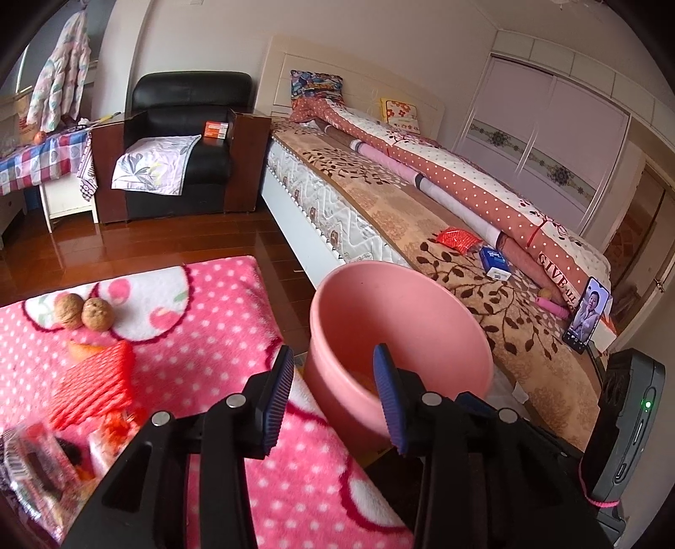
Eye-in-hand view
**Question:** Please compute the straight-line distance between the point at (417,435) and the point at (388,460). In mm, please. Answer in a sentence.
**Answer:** The point at (417,435) and the point at (388,460) sit about 394 mm from each other.

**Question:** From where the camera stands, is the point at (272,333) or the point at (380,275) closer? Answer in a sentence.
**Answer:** For the point at (272,333) versus the point at (380,275), closer to the camera is the point at (272,333).

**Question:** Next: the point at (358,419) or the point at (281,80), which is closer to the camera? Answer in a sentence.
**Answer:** When the point at (358,419) and the point at (281,80) are compared by distance to the camera, the closer is the point at (358,419).

